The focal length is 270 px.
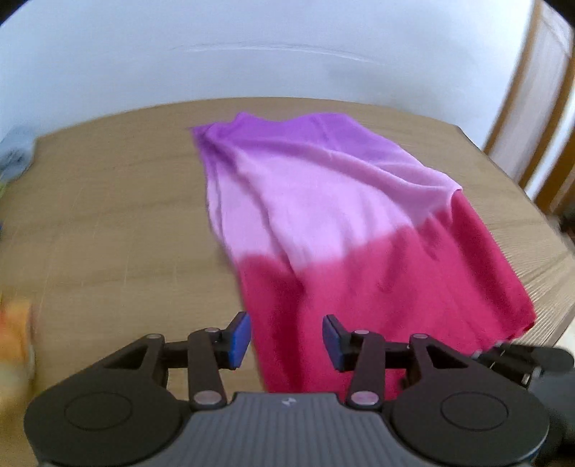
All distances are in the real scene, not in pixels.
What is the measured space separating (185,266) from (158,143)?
33.0 cm

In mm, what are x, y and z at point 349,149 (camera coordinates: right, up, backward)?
(129, 198, -512)

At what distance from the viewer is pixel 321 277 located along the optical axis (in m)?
0.303

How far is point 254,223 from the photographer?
35.0cm

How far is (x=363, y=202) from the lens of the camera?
1.328 feet

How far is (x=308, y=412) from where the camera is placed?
0.171 feet

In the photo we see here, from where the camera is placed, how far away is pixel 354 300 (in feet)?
0.938

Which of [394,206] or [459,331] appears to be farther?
[394,206]

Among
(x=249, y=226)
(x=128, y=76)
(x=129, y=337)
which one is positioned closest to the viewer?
(x=129, y=337)

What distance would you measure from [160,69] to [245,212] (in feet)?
1.857

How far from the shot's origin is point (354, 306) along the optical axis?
0.923 feet

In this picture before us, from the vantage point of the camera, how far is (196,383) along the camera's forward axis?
0.206ft

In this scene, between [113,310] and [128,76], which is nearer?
[113,310]

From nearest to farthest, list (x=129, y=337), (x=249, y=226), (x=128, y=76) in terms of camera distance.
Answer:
(x=129, y=337) < (x=249, y=226) < (x=128, y=76)

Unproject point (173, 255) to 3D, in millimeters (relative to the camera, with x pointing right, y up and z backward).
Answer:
(-137, -12, -301)

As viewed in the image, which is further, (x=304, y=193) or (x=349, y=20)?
(x=349, y=20)

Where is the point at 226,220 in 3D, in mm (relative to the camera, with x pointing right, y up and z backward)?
(-81, 34, -349)

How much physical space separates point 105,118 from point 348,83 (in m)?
0.754

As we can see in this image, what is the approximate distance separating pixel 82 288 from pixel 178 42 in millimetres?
650

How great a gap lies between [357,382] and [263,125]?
1.876 ft

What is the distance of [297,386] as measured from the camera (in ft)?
0.719

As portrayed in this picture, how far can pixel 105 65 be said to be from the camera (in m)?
0.472

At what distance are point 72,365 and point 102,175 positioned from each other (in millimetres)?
345
